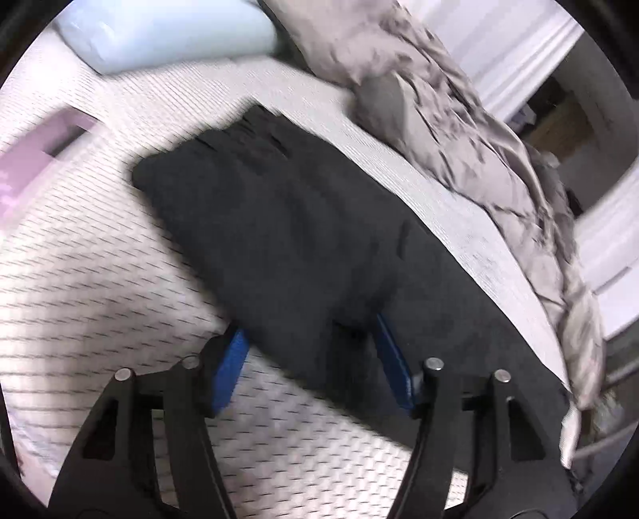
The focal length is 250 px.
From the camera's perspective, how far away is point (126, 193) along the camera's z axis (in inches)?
5.39

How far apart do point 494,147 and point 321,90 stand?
559mm

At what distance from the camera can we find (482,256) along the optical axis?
397 millimetres

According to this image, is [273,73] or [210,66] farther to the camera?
[273,73]

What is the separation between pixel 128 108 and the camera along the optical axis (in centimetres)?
16.5

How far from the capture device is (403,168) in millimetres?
385

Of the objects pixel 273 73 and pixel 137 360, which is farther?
pixel 273 73

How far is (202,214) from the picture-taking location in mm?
140

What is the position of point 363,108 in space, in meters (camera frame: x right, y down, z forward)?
(0.088, -0.256, 0.379)

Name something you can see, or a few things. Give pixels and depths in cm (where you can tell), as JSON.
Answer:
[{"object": "bed", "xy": [100, 288]}, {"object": "rumpled grey duvet", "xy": [479, 151], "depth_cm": 50.2}, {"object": "pale blue pillow", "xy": [171, 32]}]

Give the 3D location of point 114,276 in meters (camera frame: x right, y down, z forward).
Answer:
(-0.119, 0.014, 0.111)

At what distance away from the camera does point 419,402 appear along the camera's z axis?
64 millimetres

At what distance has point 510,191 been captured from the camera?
1.700 feet

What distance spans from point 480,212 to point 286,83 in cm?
54.5

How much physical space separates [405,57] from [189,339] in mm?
659

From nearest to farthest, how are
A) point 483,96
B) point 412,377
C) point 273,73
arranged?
point 412,377 < point 273,73 < point 483,96

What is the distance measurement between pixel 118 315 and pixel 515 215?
860 millimetres

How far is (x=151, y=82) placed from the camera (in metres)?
0.19
